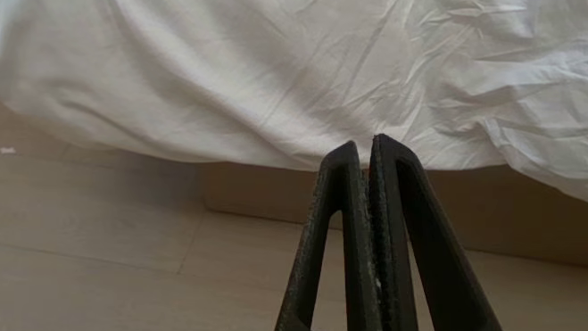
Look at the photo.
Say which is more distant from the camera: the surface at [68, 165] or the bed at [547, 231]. surface at [68, 165]
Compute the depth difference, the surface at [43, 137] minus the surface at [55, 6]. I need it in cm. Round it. 56
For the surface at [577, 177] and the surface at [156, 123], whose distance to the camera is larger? surface at [156, 123]
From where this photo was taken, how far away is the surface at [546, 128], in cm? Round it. 53
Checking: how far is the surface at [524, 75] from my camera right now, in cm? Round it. 53
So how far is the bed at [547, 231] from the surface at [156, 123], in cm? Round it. 58
